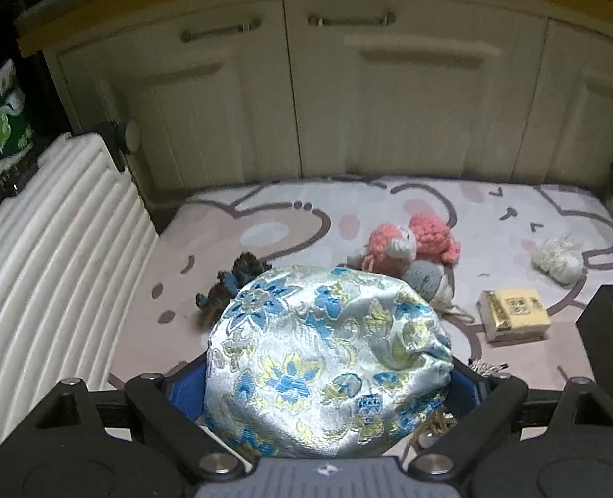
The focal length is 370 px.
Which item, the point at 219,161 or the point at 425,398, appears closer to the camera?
the point at 425,398

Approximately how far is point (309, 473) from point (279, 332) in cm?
6.4

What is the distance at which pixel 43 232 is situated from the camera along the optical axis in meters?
0.294

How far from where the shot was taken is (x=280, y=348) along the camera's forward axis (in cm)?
11.7

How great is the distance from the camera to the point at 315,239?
0.483m

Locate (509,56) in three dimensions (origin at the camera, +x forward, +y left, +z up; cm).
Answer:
(39.4, -27.2, 27.1)

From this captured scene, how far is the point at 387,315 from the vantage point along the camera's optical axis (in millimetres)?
121

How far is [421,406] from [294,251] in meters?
0.370

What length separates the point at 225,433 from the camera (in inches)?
4.22

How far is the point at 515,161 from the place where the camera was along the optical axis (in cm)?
51.8

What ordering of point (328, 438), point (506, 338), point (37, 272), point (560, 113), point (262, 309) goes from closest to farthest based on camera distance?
1. point (328, 438)
2. point (262, 309)
3. point (37, 272)
4. point (506, 338)
5. point (560, 113)

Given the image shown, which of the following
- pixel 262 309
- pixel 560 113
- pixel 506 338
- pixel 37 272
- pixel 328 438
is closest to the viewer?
pixel 328 438

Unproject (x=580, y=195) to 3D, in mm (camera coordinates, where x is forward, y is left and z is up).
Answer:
(507, -481, 103)

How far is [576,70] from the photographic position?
1.249ft

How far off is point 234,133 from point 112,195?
0.204m

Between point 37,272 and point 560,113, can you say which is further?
point 560,113

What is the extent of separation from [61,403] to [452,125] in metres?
0.548

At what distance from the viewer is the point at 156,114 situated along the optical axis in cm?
49.7

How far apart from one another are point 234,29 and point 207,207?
273mm

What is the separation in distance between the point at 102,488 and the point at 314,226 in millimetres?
461

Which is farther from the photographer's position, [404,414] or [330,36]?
[330,36]

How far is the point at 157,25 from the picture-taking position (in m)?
0.392

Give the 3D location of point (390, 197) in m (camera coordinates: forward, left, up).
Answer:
(0.523, -0.122, 0.077)
